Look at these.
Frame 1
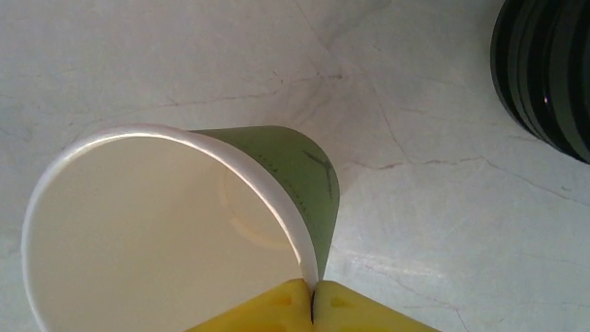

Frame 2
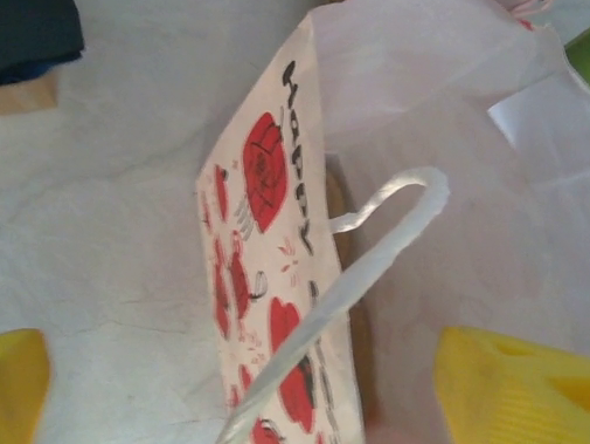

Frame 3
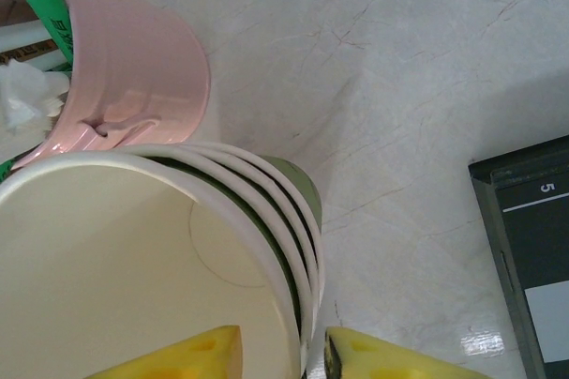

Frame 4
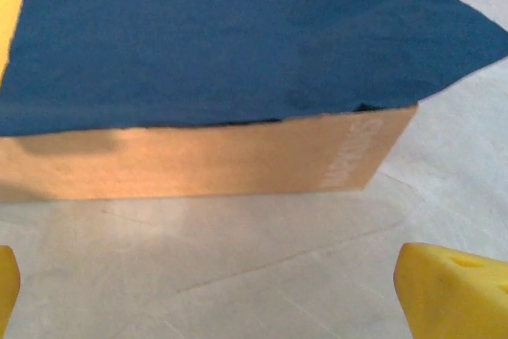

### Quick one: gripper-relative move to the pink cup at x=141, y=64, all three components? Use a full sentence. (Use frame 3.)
For the jaws to reach the pink cup at x=141, y=64, they need to travel 62 mm left, 57 mm up and 105 mm forward.

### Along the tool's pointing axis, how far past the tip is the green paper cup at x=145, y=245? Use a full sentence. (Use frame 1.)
The axial distance from the jaws to the green paper cup at x=145, y=245 is 46 mm.

